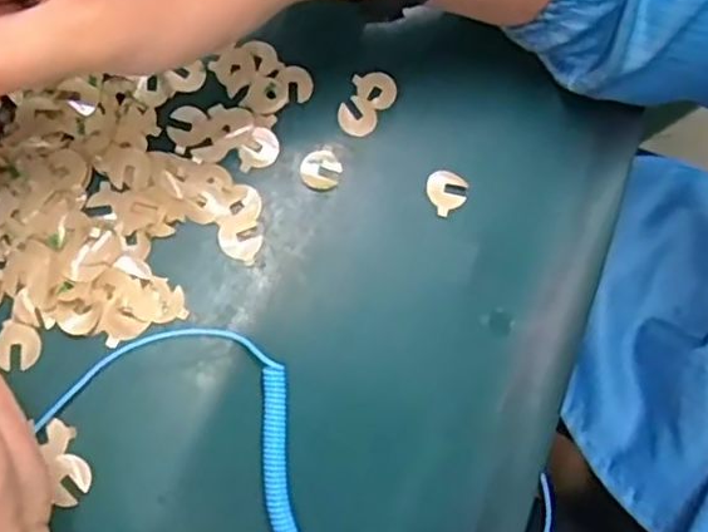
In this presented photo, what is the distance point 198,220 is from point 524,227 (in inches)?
5.51

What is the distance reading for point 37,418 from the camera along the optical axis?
0.294 meters

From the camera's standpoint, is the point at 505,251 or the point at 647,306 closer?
the point at 505,251

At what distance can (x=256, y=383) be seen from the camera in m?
0.309

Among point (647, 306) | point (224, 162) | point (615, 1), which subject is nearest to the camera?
point (615, 1)

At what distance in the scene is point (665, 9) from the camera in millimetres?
294

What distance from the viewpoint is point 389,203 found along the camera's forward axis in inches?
13.13

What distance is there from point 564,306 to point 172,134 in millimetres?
182

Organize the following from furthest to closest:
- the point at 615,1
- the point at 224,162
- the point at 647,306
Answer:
the point at 647,306
the point at 224,162
the point at 615,1

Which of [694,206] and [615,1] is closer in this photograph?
[615,1]

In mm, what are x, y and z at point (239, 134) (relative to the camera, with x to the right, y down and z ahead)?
(-49, -56, 325)

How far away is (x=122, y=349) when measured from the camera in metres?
0.304

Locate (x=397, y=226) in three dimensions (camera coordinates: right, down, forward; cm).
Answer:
(1.8, -1.7, 33.3)

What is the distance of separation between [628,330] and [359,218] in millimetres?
249

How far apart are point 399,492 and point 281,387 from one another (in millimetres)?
61

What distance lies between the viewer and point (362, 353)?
12.62 inches

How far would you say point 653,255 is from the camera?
1.669 feet

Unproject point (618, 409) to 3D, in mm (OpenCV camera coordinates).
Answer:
(160, 85, 488)

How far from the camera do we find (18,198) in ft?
0.989

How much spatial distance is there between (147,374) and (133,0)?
0.494 feet

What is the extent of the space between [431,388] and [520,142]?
11.7 cm

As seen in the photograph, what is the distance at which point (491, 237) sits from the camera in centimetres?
33.7

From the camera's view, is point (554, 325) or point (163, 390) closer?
point (163, 390)
